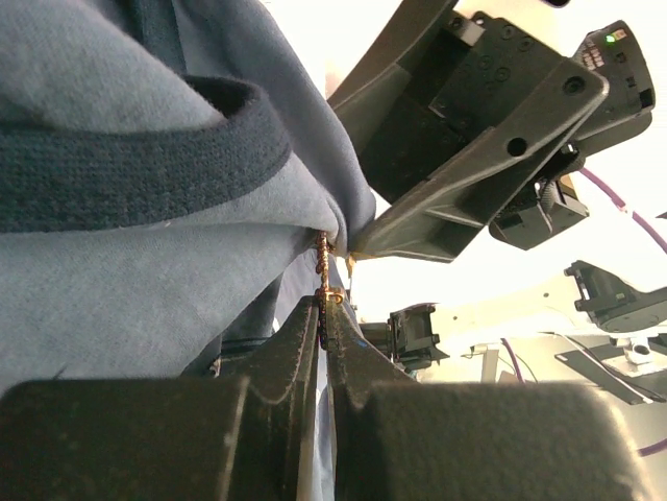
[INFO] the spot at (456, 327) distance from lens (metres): 0.570
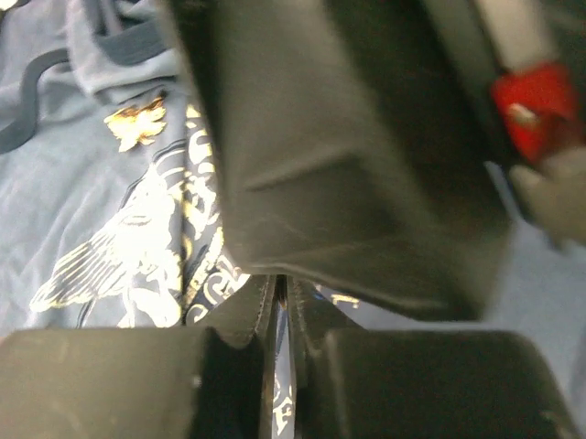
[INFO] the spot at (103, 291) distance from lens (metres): 0.237
